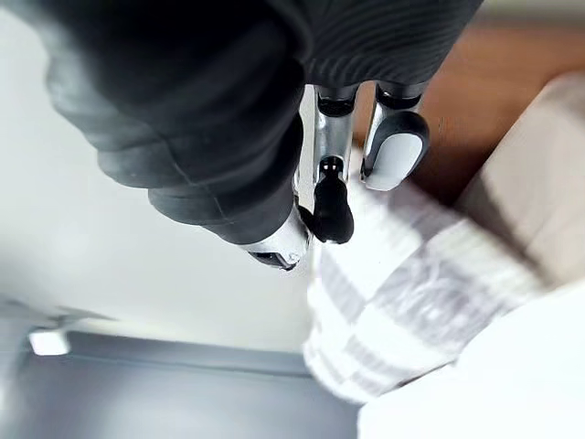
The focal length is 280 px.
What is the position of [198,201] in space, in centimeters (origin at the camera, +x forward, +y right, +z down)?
(7.0, -2.2, -0.7)

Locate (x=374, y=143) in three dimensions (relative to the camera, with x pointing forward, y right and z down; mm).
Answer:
(123, 39, -39)

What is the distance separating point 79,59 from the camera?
0.041 m

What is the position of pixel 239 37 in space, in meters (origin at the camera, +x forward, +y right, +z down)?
(0.046, -0.008, -0.032)

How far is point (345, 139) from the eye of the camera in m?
0.134

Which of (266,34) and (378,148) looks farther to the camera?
(378,148)

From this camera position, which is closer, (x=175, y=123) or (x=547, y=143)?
(x=175, y=123)

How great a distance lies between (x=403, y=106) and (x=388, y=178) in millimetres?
34

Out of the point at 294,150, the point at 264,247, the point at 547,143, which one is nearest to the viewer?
the point at 294,150

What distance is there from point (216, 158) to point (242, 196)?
0.049ft

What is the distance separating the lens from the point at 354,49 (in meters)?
0.069

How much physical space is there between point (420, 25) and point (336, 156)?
7.6cm

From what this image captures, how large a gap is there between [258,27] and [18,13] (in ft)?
0.124

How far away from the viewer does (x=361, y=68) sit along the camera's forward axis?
7.8 cm

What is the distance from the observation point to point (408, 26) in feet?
0.210

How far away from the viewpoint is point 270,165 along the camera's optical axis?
70mm

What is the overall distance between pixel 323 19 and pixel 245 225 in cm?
5.4

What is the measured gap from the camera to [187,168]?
5.9cm

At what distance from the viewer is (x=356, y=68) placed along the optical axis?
7.8 cm

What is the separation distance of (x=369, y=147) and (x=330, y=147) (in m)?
0.019

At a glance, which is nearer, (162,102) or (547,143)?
(162,102)

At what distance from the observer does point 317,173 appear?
0.143m

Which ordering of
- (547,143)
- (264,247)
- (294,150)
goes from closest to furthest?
(294,150)
(264,247)
(547,143)
